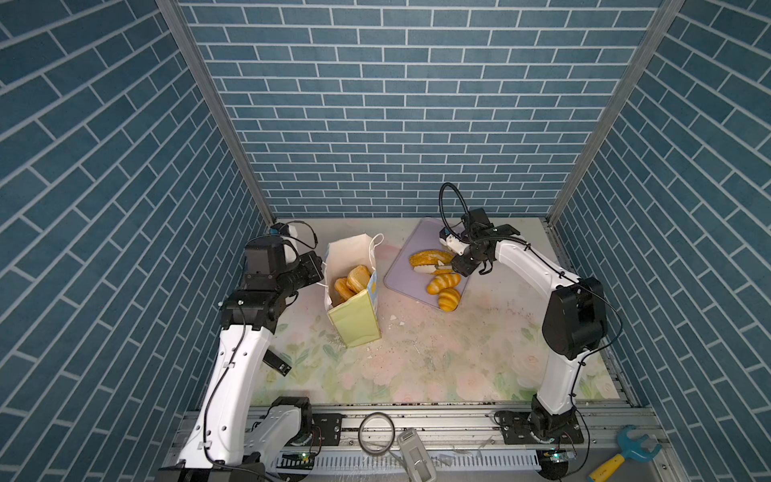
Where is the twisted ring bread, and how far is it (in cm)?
(342, 291), 83.4 cm
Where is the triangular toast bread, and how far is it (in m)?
(357, 280), 0.823 m
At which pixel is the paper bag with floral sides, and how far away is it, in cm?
(350, 270), 85.1 cm
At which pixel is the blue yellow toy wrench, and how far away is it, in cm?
(635, 448), 70.5 cm
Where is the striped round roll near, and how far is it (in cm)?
(449, 298), 95.1 cm
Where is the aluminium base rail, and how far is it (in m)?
(455, 439), 0.740 m
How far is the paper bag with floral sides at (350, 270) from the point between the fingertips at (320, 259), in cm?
13.2
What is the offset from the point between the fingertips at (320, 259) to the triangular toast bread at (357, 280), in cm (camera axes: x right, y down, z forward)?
8.1, 6.3, 8.5
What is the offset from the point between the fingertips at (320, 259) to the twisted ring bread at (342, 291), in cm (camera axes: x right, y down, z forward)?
3.7, 9.5, 9.6
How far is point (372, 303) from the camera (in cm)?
76.3
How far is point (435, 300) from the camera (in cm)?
99.2
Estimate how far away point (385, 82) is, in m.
0.864
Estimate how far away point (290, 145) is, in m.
1.029
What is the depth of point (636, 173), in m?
0.841
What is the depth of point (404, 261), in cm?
110.7
